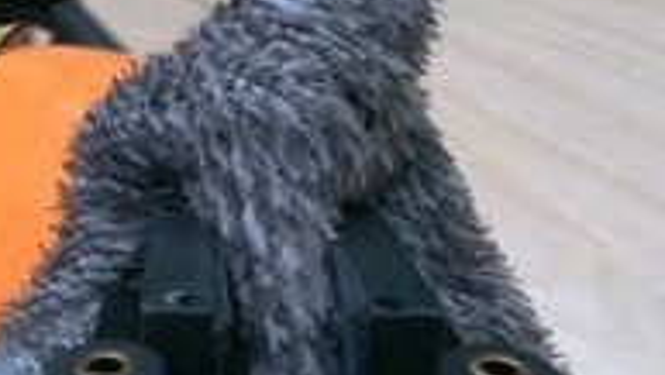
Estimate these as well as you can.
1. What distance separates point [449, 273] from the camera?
Around 10.1 cm.
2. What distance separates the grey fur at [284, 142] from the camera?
Around 8.7 cm.
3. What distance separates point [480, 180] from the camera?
Around 28.4 cm.
